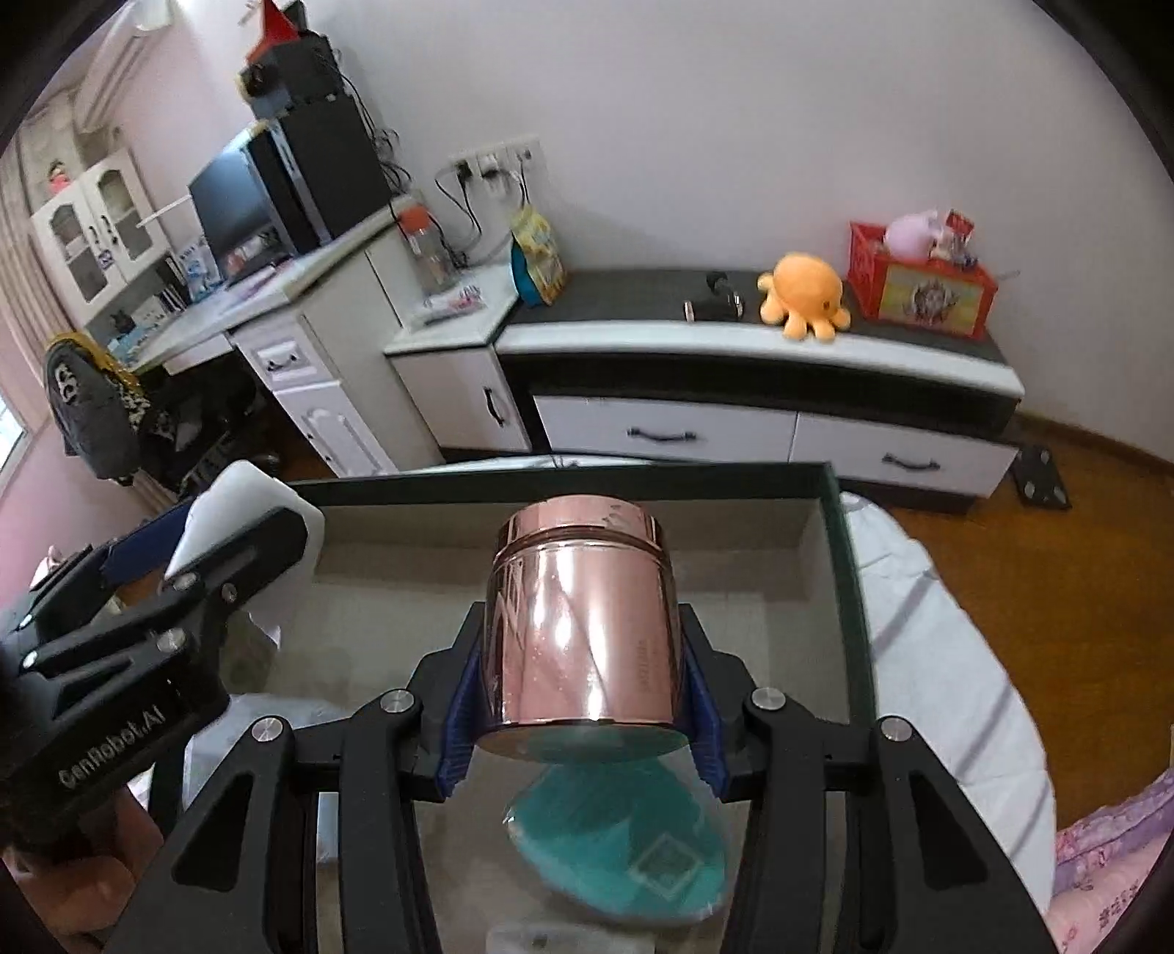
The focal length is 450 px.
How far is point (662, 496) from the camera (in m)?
0.167
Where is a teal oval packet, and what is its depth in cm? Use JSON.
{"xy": [624, 845], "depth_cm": 9.9}
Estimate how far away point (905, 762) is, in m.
0.053
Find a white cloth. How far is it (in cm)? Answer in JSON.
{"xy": [947, 661], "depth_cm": 13.2}
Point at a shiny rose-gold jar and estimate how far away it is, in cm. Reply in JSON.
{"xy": [584, 624], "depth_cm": 8.4}
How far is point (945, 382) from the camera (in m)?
0.643
